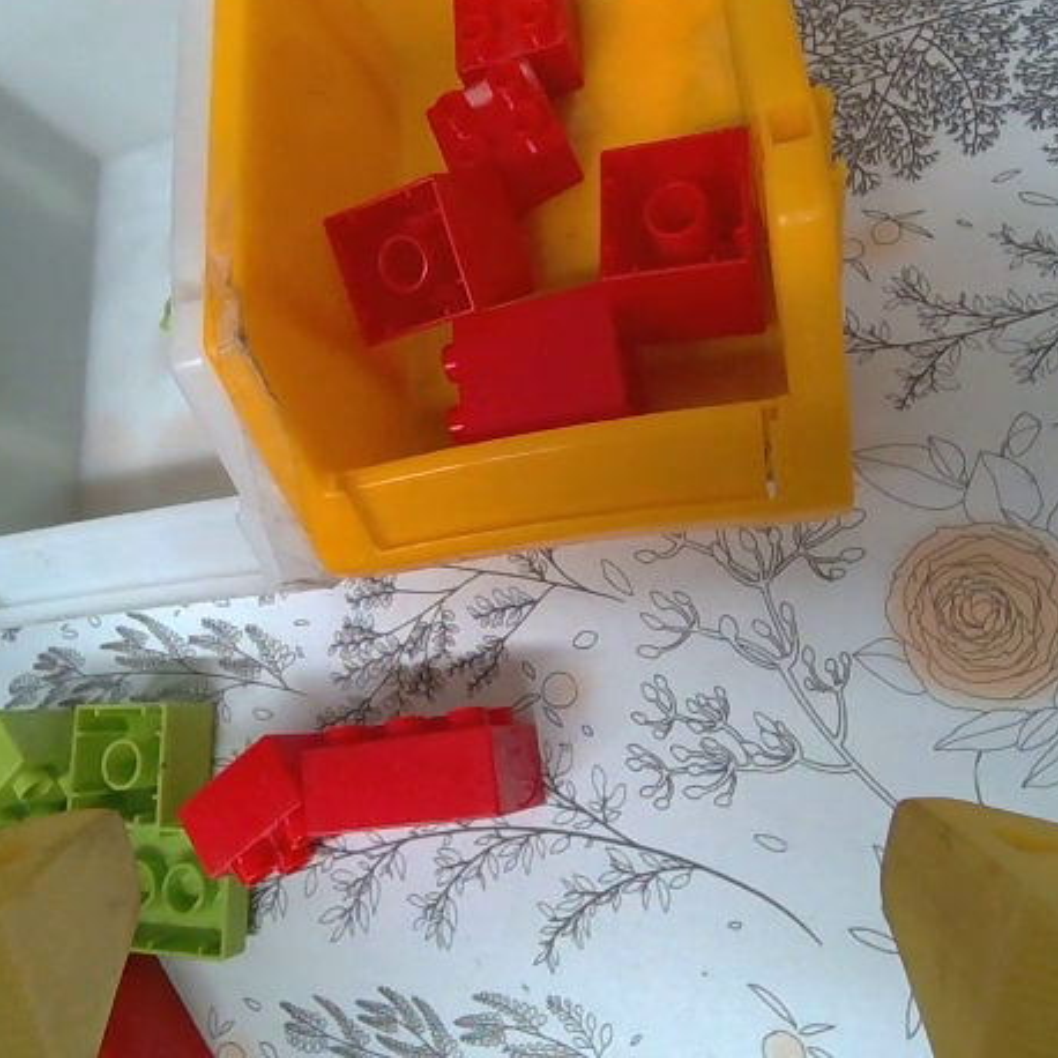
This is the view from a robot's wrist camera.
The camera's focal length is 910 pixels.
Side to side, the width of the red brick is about 0.9 in.
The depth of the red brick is 7.8 in.
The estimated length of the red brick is 2.2 in.
